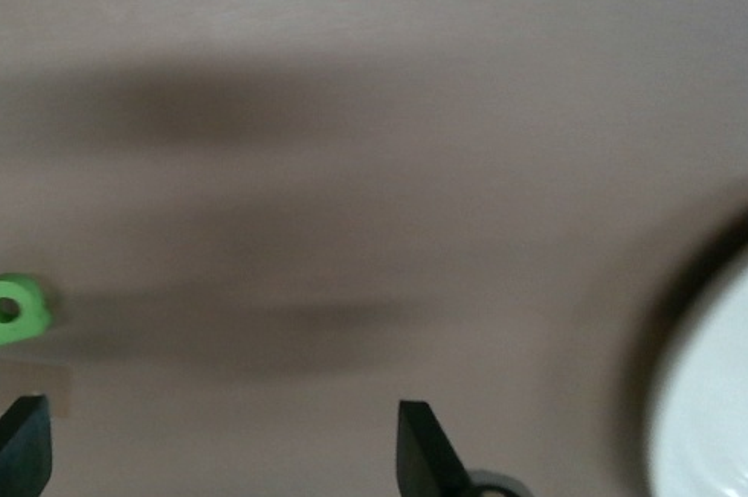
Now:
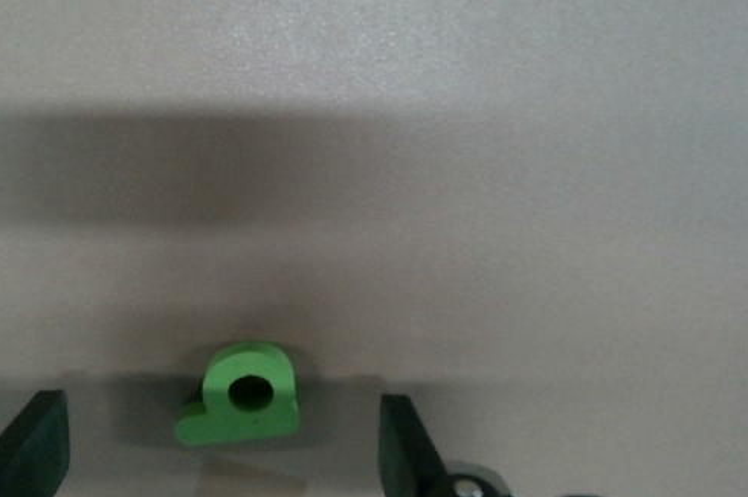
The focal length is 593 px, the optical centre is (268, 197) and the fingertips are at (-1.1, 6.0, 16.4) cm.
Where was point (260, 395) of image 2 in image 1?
[13, 310]
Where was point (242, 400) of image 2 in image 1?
[1, 316]
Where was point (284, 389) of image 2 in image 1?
[31, 304]
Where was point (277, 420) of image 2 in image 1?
[28, 326]
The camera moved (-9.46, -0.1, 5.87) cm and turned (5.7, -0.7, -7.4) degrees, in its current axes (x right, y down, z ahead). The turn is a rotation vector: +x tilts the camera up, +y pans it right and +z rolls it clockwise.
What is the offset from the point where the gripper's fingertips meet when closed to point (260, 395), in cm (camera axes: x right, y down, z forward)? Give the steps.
Match in image 1: (13, 310)
Lens distortion: small
Corrected for the turn = (13, 310) rotated by (-5.7, 0.7, 7.4) degrees = (0, 337)
Disparity in x = 0 − 260 = -260 px
Pixels from centre = 0 − 268 = -268 px
Depth = (focal length × move right − pixels from centre × move ahead) / disparity = (593 × (-9.46) − (-268) × 5.87) / (-260) = (-5609.78 − (-1573.16)) / (-260) = -4036.62 / (-260) = 15.5 cm
Right of the camera = (x − centre x) × depth / focal length = (260 − 268) × 15.5 / 593 = -0.2 cm
Down from the camera = (y − centre y) × depth / focal length = (395 − 197) × 15.5 / 593 = 5.2 cm
From the fingertips = (right, down, depth) − fingertips = (-0.2, 5.2, 15.5) − (-1.1, 6.0, 16.4) = (0.9, -0.8, -0.9) cm
Between the fingers? yes
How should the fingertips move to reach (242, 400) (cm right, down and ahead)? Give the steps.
Match in image 1: (1, 316)
Lens distortion: small
Corrected for the turn = (1, 316) rotated by (-5.7, 0.7, 7.4) degrees = (-13, 342)
Disparity in x = -13 − 242 = -255 px
Pixels from centre = -13 − 268 = -281 px
Depth = (focal length × move right − pixels from centre × move ahead) / disparity = (593 × (-9.46) − (-281) × 5.87) / (-255) = (-5609.78 − (-1649.47)) / (-255) = -3960.31 / (-255) = 15.5 cm
Right of the camera = (x − centre x) × depth / focal length = (242 − 268) × 15.5 / 593 = -0.7 cm
Down from the camera = (y − centre y) × depth / focal length = (400 − 197) × 15.5 / 593 = 5.3 cm
From the fingertips = (right, down, depth) − fingertips = (-0.7, 5.3, 15.5) − (-1.1, 6.0, 16.4) = (0.4, -0.7, -0.9) cm
Between the fingers? yes
